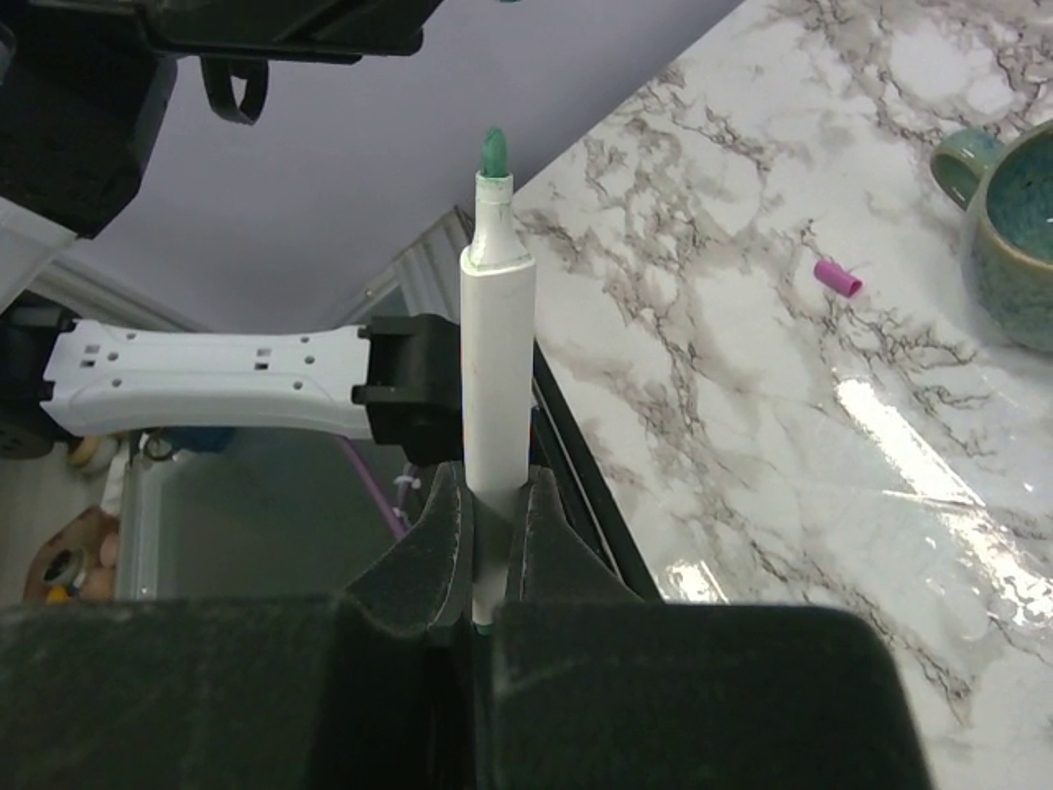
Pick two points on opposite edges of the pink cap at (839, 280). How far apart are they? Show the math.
True size ~ 3.1 cm
Opposite edges: (816, 263), (855, 292)
Size in pixels = sqrt((855 - 816)**2 + (292 - 263)**2) = 49 px
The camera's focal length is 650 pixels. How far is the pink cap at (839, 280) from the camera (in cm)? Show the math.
Distance = focal length * true size / size in pixels = 650 * 3.1 / 49 = 41.1 cm
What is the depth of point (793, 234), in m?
0.454
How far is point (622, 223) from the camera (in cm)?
55.0
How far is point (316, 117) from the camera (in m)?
0.574
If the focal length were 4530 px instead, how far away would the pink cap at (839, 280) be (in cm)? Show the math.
Distance = focal length * true size / size in pixels = 4530 * 3.1 / 49 = 286.6 cm
